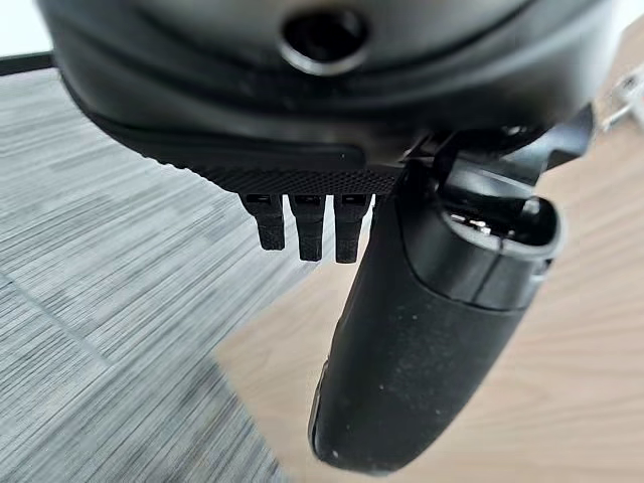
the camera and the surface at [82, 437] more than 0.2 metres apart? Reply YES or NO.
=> YES
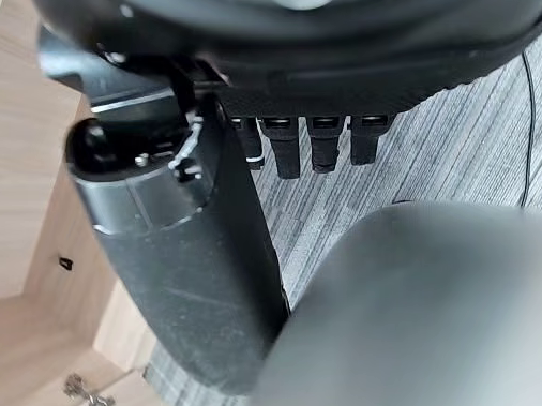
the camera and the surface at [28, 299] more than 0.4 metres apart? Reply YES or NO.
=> YES
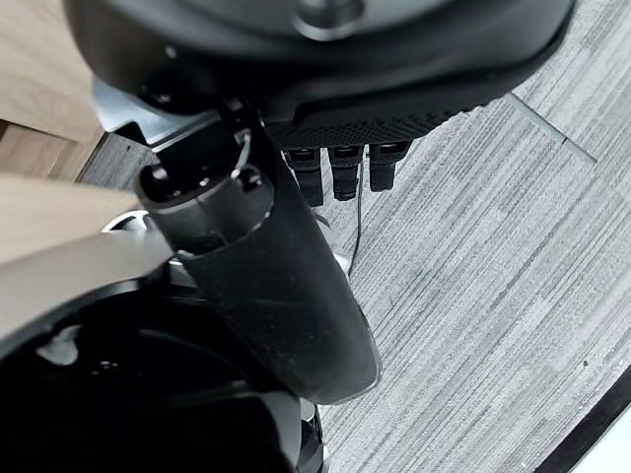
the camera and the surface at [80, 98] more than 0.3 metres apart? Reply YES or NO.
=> YES
